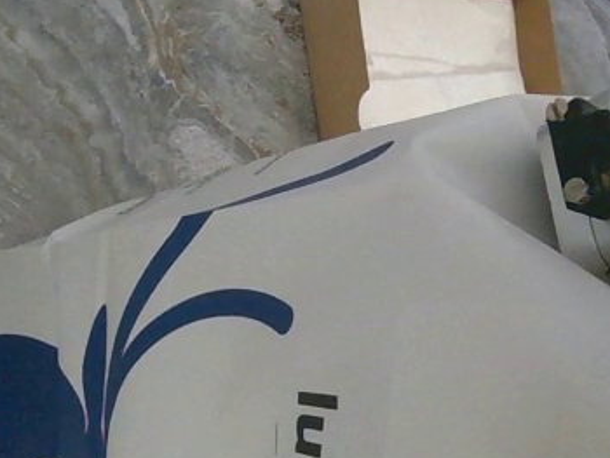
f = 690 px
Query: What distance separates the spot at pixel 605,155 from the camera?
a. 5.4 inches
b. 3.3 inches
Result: a. 5.4 inches
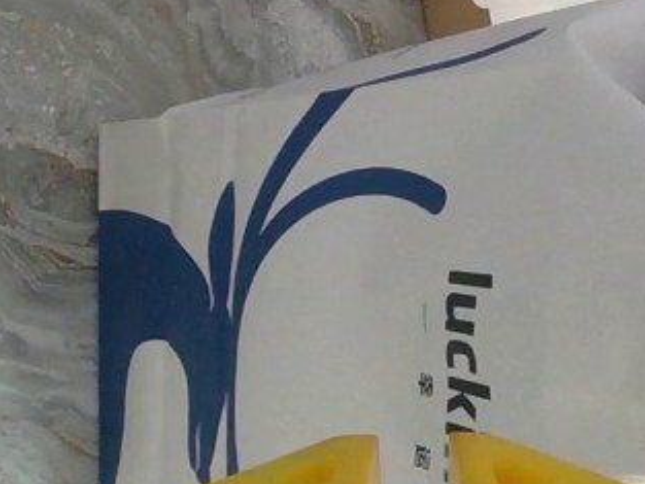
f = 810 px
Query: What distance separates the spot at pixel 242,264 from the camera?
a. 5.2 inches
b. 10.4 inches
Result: b. 10.4 inches
